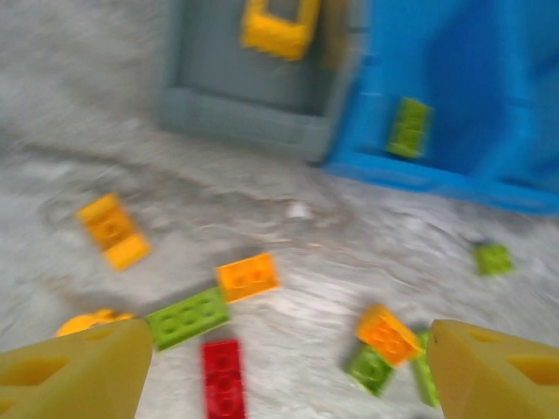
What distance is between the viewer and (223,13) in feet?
1.218

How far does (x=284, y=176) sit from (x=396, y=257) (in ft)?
0.475

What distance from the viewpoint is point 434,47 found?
420 mm

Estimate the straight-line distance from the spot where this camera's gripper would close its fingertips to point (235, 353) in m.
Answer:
0.205

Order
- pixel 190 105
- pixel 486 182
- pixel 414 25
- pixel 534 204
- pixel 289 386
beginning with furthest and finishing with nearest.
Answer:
pixel 414 25 → pixel 534 204 → pixel 486 182 → pixel 289 386 → pixel 190 105

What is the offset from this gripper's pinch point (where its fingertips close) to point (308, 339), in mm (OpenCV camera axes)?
(22, 83, 221)

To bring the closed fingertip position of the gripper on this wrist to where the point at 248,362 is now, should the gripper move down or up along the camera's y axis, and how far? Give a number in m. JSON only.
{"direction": "down", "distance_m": 0.097}

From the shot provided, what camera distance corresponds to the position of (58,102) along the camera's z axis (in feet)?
1.010

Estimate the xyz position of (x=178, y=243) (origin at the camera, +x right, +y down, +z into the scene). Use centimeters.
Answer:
(-9.4, 2.9, 30.5)

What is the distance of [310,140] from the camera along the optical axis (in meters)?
0.303

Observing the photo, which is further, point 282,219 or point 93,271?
point 282,219

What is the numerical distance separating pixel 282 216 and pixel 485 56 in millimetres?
258

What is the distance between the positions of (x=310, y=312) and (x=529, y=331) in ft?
0.852

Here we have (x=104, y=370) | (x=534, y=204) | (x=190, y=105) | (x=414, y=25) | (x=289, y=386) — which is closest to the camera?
(x=104, y=370)

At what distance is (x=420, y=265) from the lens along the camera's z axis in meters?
0.363

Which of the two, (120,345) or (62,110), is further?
(62,110)

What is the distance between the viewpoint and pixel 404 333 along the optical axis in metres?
0.305

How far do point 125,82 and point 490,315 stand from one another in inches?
17.68

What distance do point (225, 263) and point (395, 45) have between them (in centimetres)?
33.6

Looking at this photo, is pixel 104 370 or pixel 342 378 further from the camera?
pixel 342 378

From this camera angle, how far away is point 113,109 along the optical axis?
31.9 centimetres

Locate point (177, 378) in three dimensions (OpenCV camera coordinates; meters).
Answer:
(-0.087, 0.138, 0.278)

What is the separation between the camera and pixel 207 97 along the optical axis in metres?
0.280

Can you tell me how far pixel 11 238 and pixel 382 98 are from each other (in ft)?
1.273

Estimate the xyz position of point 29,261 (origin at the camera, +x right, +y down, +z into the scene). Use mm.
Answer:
(-204, 41, 271)

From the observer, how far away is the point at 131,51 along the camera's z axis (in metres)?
0.337

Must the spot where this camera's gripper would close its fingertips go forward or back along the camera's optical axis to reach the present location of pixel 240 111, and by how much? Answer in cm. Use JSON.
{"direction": "forward", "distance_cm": 19.3}
